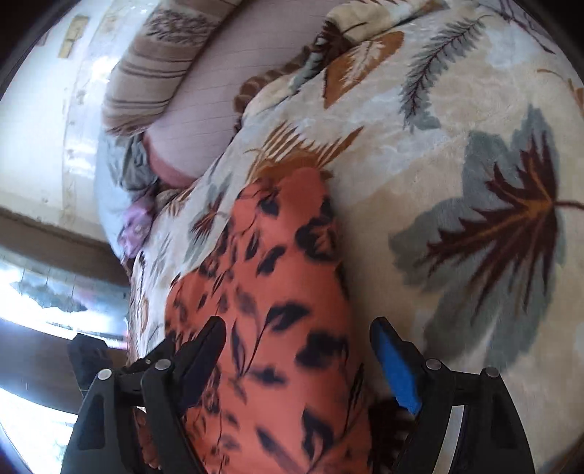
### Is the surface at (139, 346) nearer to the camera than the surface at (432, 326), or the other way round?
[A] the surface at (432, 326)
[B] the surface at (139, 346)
A

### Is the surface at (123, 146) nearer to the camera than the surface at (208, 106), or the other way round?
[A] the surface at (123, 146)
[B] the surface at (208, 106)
B

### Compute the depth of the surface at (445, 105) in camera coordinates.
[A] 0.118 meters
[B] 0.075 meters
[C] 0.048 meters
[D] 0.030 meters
A

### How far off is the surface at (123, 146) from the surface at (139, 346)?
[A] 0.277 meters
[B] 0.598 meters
B

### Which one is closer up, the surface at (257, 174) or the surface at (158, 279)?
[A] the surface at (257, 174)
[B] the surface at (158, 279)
A

